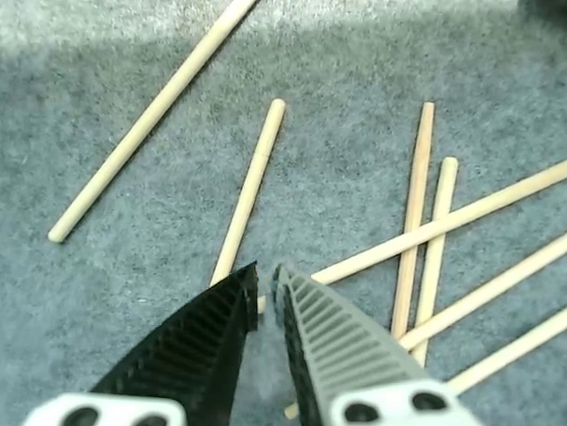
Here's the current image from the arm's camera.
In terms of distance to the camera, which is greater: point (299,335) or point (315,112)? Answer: point (315,112)
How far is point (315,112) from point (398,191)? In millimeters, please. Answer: 42
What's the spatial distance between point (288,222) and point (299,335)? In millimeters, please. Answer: 58
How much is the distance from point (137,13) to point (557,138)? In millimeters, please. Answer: 153
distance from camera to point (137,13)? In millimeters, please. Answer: 147
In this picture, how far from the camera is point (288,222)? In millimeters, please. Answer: 156
